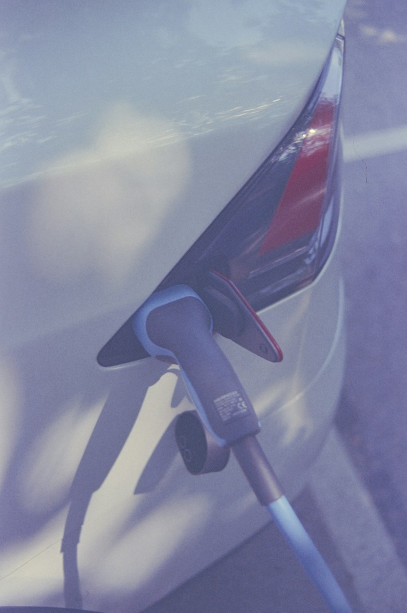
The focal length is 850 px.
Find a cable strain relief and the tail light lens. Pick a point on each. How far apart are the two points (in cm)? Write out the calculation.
Cable strain relief: pixel (258, 470), depth ≈ 74.7 cm
Tail light lens: pixel (272, 216), depth ≈ 81.9 cm
Offset in the image plane ≈ 23.2 cm
Depth offset = 81.9 − 74.7 = 7.2 cm
Straight-line distance = √(offset in the image plane² + depth offset²) = √(23.2² + 7.2²) = 24.3 cm
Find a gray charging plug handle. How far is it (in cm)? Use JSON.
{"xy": [203, 368], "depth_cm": 76.3}
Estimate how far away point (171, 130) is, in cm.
76.3
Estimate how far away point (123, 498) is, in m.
0.853
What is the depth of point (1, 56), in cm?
83.8
